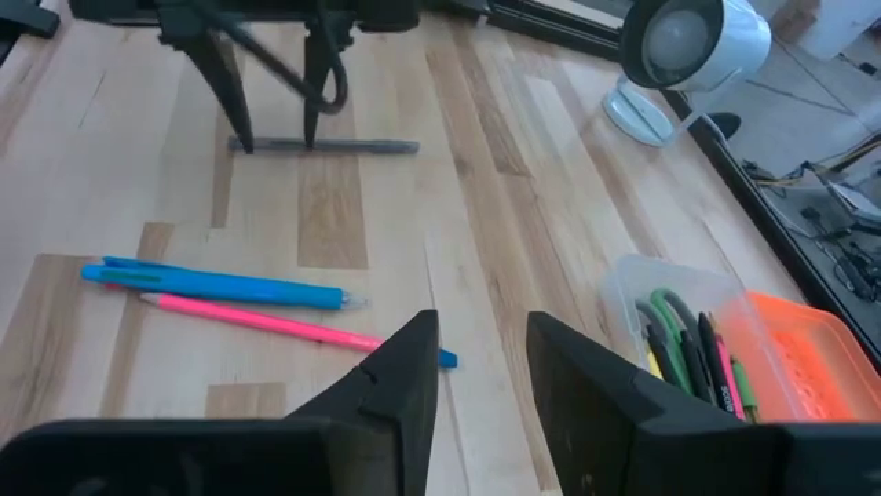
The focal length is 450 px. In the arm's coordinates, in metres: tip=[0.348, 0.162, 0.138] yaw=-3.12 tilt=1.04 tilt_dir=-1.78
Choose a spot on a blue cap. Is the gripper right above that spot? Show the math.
Blue cap: at (448, 360)
Where the gripper would land: (349, 459)
Offset right in the picture ≈ 0.052 m
Offset up in the picture ≈ 0.060 m
Picture right, in the arm's axes = (cos(yaw), sin(yaw)) = (cos(-3.12), sin(-3.12)) = (-1.000, -0.022)
Picture up, in the arm's axes = (-sin(yaw), cos(yaw)) = (0.022, -1.000)
Move = offset right × picture right + offset up × picture up = 0.052 × (-1.000, -0.022) + 0.060 × (0.022, -1.000) = (-0.051, -0.061) m
Goal = tip + move = (0.348, 0.162) + (-0.051, -0.061) = (0.297, 0.101) m
Distance to move = √((-0.051)² + (-0.061)²) = 0.080 m
Lined up (within 0.02 m)? 0.080 ≥ 0.02, so no
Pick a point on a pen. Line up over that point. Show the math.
Pen: at (194, 307)
Where the gripper would land: (349, 459)
Offset right in the picture ≈ -0.094 m
Offset up in the picture ≈ 0.067 m
Picture right, in the arm's axes = (cos(yaw), sin(yaw)) = (cos(-3.12), sin(-3.12)) = (-1.000, -0.022)
Picture up, in the arm's axes = (-sin(yaw), cos(yaw)) = (0.022, -1.000)
Move = offset right × picture right + offset up × picture up = -0.094 × (-1.000, -0.022) + 0.067 × (0.022, -1.000) = (0.095, -0.065) m
Goal = tip + move = (0.348, 0.162) + (0.095, -0.065) = (0.443, 0.097) m
Distance to move = √(0.095² + (-0.065)²) = 0.115 m
Lined up already (within 0.02 m)? 0.115 ≥ 0.02, so no
